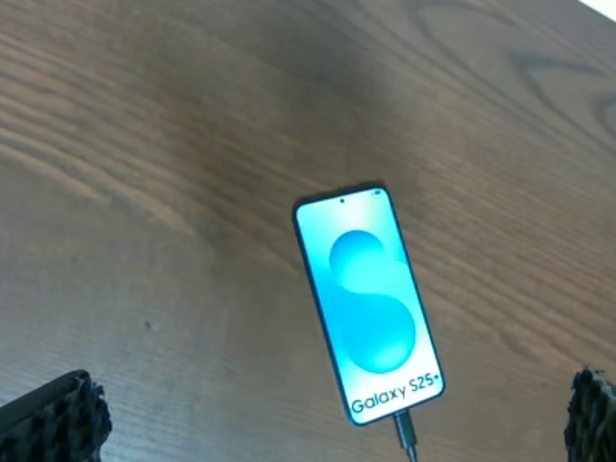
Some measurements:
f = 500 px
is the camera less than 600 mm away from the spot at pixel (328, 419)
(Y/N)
Y.
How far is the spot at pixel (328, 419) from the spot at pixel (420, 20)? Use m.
0.327 m.
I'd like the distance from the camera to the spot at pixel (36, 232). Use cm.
31.7 cm.
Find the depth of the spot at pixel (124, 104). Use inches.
13.6 in.
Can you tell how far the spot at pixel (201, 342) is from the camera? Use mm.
328 mm.
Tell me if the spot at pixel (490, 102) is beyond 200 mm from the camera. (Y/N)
Y.
